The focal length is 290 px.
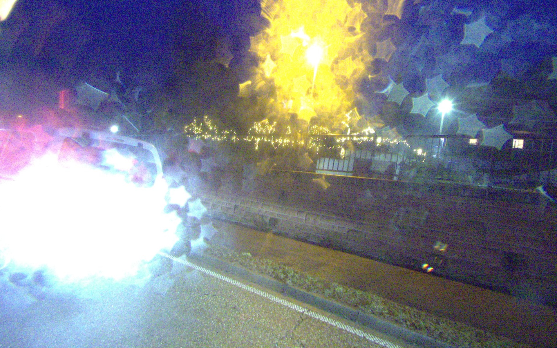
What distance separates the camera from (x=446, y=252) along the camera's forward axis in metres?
5.66

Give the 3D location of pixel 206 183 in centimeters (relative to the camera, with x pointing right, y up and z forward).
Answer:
(-239, -4, 937)

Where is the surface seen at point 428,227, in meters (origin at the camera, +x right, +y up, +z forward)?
(3.04, -0.89, 5.85)

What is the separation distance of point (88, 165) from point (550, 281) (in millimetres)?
7249

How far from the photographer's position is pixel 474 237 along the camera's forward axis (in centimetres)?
544

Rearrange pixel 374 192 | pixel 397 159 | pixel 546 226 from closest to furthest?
pixel 546 226, pixel 374 192, pixel 397 159

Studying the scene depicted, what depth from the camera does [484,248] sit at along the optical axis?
17.6ft

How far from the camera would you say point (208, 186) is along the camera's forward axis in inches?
366

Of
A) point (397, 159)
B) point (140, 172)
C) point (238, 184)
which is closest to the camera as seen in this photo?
point (140, 172)

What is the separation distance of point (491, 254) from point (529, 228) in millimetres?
733

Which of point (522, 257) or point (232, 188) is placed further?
point (232, 188)

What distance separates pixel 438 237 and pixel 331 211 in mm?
2334

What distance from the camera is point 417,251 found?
5924 millimetres

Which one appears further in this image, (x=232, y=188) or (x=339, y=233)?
(x=232, y=188)

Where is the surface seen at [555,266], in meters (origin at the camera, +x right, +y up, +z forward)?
(4.64, -1.37, 4.82)

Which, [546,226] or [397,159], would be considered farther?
[397,159]

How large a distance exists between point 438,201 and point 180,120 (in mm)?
34428

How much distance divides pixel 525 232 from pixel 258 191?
232 inches

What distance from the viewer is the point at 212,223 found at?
8835 mm

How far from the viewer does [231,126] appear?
71.9ft

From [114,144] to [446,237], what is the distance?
6025 mm

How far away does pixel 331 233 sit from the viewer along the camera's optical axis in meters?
6.88

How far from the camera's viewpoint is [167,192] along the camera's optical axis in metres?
4.49
